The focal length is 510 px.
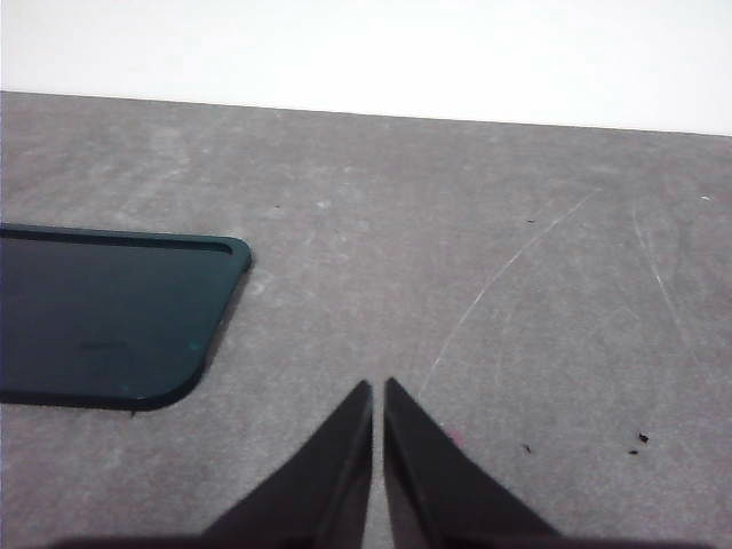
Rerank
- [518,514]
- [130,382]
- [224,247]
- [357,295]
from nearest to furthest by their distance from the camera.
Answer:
[518,514] → [130,382] → [357,295] → [224,247]

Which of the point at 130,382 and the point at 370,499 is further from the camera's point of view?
the point at 130,382

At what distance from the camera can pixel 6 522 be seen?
208 millimetres

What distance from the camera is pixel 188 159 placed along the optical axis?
0.527 m

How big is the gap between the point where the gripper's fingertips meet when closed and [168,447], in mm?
163

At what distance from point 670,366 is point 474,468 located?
279 millimetres

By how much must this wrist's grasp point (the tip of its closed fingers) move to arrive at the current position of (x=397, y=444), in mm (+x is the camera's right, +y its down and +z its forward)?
(3, 1, -30)

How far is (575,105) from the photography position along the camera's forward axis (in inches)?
25.85

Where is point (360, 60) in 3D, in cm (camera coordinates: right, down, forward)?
(-1.8, -26.2, 63.6)

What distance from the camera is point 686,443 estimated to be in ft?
0.856

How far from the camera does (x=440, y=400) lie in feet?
0.905

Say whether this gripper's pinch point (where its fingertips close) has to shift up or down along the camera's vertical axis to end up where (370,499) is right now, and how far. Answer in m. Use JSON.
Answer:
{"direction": "down", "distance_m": 0.069}

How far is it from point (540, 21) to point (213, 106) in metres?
0.418

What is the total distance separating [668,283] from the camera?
1.260 ft

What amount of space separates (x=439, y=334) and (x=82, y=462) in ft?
0.652

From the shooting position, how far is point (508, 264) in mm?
394

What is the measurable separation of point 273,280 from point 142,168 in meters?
0.235

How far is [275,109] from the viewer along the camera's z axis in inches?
26.87

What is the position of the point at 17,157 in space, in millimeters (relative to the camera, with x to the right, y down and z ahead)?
(-351, -114, 508)

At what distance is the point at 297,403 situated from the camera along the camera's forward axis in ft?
0.883

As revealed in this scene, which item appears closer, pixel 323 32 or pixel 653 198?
pixel 653 198

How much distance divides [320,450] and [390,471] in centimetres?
2.5

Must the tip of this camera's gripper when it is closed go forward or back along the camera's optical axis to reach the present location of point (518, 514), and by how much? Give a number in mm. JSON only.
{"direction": "back", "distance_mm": 53}

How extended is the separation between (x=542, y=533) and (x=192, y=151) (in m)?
0.549

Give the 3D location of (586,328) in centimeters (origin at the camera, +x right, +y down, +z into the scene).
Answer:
(13.6, 3.6, 33.4)

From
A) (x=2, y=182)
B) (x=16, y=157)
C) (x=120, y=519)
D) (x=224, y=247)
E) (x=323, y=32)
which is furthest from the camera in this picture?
(x=323, y=32)
